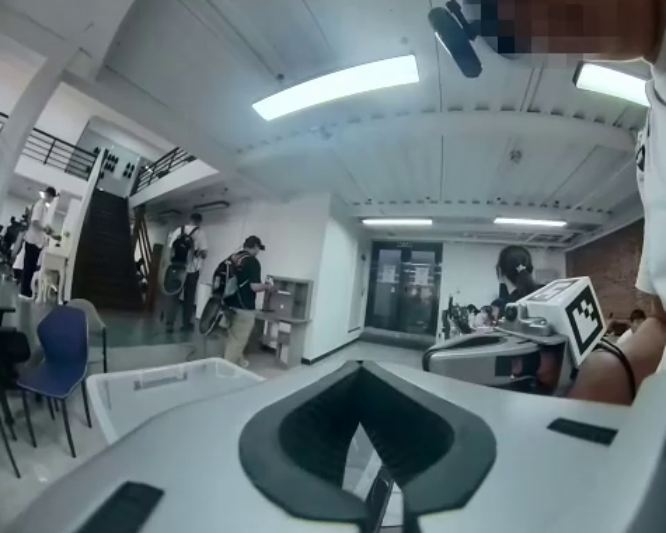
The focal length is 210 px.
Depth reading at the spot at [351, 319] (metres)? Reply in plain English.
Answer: The spot at [351, 319] appears at a camera distance of 4.50 m.
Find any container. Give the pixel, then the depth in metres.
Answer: [174, 386], 0.53 m
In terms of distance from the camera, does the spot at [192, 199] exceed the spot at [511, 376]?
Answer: yes
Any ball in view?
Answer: no
